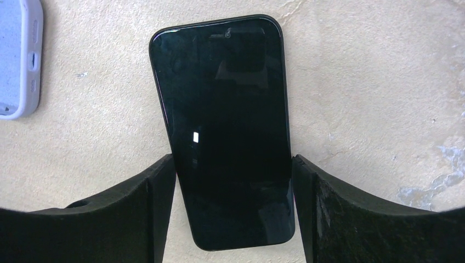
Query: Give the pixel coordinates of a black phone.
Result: (225, 126)
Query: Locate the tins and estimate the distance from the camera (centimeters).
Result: I can't see the tins here.
